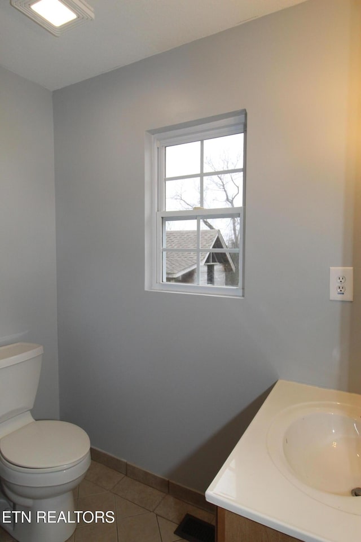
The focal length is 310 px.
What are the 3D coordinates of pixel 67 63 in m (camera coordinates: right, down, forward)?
(-0.65, -1.21, 1.79)

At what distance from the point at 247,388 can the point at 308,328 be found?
431 mm

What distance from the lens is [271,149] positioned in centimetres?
141

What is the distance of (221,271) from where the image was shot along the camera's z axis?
168cm

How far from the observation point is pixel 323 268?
1320mm

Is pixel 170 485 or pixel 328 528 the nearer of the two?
pixel 328 528

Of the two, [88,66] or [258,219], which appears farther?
[88,66]

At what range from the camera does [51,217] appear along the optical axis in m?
2.15

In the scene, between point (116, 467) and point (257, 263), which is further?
point (116, 467)

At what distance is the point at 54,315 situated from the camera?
2184mm

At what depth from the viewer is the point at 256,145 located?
56.6 inches

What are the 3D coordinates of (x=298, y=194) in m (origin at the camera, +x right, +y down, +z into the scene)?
(0.52, -0.34, 1.36)

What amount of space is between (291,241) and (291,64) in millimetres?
770

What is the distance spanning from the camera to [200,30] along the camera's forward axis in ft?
4.92

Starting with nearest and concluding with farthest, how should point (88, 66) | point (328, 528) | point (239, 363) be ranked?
point (328, 528) → point (239, 363) → point (88, 66)

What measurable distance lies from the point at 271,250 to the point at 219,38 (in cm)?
107

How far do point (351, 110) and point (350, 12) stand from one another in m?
0.38

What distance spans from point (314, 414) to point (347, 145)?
1060 mm

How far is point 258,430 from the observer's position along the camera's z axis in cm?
102

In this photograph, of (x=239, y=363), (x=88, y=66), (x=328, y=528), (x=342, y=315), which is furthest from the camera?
(x=88, y=66)

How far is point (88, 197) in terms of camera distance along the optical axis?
2010 millimetres

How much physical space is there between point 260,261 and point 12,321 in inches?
60.7

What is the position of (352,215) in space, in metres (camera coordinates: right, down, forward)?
(0.70, -0.23, 1.26)
